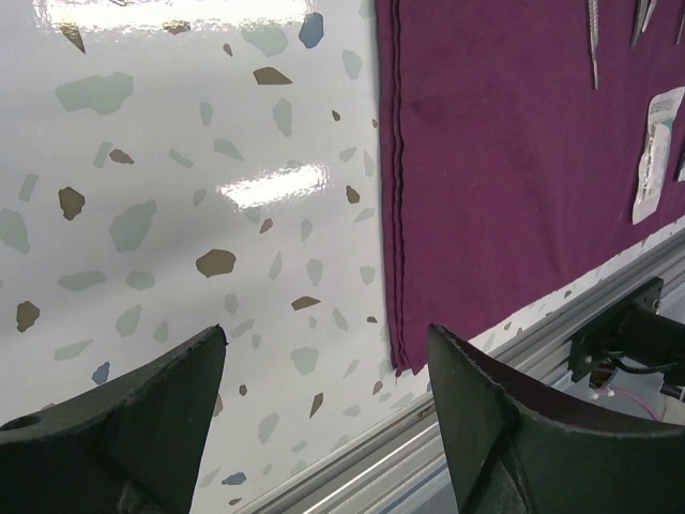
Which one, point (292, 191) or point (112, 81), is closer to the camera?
point (112, 81)

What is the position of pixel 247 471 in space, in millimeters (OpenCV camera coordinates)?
(-63, 130, 255)

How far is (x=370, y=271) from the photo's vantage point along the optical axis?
0.259 meters

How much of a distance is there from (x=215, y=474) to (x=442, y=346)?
185mm

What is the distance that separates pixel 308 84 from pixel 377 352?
17.7 cm

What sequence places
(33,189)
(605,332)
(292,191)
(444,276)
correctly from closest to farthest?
(33,189)
(292,191)
(444,276)
(605,332)

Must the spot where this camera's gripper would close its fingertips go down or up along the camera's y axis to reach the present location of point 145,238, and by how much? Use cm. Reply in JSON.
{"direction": "up", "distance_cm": 3.4}

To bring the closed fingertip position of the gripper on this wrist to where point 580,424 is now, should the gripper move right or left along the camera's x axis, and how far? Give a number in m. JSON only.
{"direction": "right", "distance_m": 0.043}

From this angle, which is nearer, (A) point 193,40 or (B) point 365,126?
(A) point 193,40

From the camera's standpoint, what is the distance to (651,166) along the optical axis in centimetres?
42.4

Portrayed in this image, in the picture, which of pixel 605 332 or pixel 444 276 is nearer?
pixel 444 276

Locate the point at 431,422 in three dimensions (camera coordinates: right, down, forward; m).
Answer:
(0.071, 0.139, 0.358)

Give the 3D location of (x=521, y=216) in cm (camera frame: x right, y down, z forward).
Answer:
(13.5, -3.4, 32.5)

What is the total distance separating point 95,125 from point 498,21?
8.84 inches

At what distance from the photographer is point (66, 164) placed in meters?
0.154

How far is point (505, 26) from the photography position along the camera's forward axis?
9.88 inches

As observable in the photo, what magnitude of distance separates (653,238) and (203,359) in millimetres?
573

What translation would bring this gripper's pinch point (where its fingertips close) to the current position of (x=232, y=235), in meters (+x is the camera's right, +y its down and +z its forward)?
(-0.048, -0.037, 0.052)

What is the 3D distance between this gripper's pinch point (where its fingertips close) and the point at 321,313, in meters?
0.100

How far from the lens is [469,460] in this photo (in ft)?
0.332

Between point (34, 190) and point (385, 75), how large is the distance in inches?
6.47

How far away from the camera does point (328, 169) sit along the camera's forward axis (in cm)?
21.9

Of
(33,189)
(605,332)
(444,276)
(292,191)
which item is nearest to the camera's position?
(33,189)

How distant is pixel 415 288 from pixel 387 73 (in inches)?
5.30

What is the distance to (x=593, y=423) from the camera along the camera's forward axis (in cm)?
6.4

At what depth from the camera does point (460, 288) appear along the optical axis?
30.9 centimetres

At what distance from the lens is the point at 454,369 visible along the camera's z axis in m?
0.113
